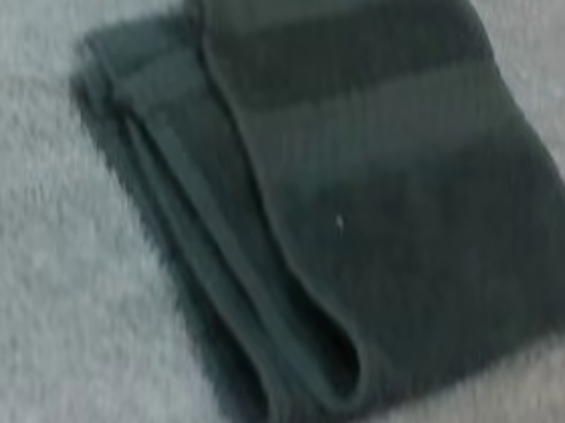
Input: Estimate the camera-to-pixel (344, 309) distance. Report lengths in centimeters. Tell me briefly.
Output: Looking through the camera, pixel (344, 309) is about 37.1 centimetres away.
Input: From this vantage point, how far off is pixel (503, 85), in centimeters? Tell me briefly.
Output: The distance from the camera to pixel (503, 85) is 43.9 centimetres.
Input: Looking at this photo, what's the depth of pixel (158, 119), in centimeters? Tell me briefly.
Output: Pixel (158, 119) is at a depth of 37.3 centimetres.
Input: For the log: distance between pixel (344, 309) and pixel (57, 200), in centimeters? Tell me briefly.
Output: The distance of pixel (344, 309) from pixel (57, 200) is about 9.0 centimetres.
